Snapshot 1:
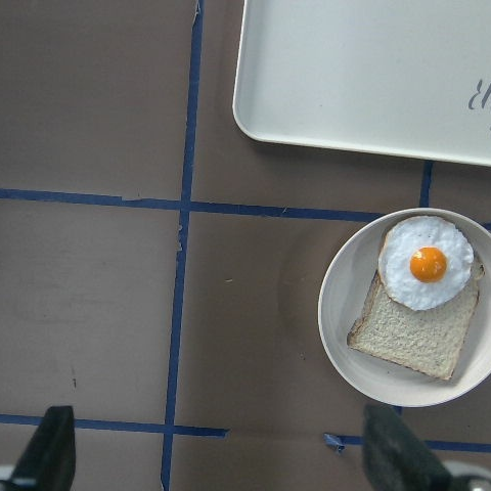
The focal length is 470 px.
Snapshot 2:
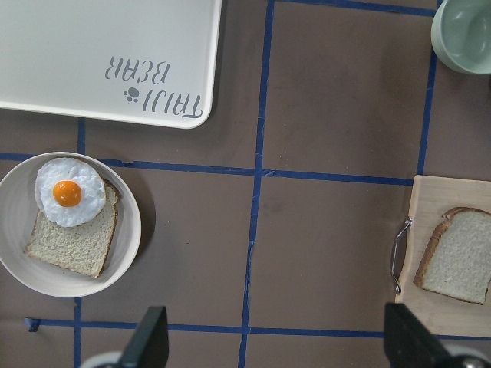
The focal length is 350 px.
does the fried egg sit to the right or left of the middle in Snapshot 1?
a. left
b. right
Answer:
b
